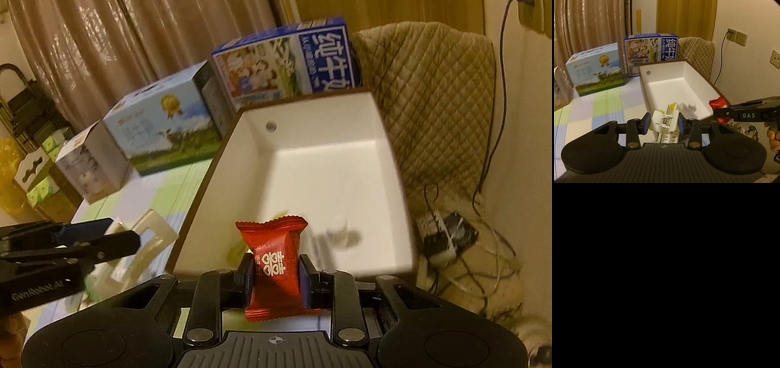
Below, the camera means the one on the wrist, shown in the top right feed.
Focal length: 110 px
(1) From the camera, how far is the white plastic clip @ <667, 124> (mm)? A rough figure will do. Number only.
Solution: 137
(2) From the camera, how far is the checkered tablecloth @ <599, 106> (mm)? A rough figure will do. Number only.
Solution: 399
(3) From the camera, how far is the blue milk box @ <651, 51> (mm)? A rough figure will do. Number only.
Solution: 517
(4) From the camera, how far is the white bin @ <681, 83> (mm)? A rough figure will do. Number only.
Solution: 552
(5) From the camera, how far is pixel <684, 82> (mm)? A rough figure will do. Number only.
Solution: 563
